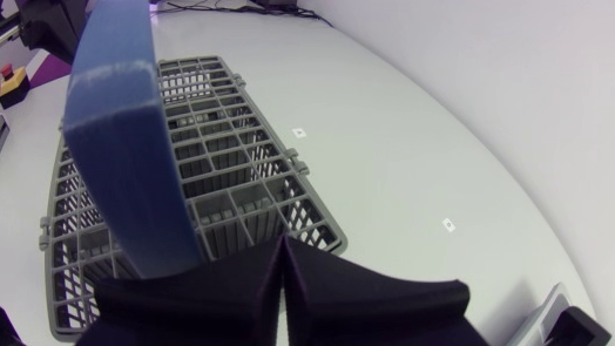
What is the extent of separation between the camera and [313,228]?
127mm

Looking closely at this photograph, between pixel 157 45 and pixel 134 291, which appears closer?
pixel 134 291

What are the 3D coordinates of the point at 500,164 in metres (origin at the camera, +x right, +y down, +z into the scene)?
(0.389, -0.016, 0.433)

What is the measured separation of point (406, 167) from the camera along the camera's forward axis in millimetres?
361

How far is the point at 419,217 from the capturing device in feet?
0.993

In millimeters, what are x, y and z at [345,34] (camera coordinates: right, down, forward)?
(125, -428, 745)

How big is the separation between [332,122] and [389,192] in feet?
0.463

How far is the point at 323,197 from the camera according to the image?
29.6 cm

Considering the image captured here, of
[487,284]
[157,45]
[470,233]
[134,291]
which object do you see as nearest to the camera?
[134,291]

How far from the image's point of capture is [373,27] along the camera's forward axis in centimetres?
64.9

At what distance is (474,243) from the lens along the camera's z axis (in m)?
0.290

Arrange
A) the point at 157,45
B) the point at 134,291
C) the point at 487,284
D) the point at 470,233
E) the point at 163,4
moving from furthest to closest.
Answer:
the point at 163,4 → the point at 157,45 → the point at 470,233 → the point at 487,284 → the point at 134,291

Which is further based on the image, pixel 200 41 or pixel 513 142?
pixel 200 41

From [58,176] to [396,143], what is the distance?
0.407 metres

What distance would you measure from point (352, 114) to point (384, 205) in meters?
0.180

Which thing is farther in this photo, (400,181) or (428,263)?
(400,181)

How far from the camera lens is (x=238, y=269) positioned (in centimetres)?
6.1

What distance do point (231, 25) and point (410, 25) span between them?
19.02 inches

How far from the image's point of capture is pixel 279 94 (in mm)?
426

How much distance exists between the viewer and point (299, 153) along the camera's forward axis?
337mm

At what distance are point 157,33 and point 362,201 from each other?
2.193 ft

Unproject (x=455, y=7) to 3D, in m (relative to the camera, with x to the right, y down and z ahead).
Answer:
(0.325, -0.349, 0.424)

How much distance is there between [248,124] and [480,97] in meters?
0.509
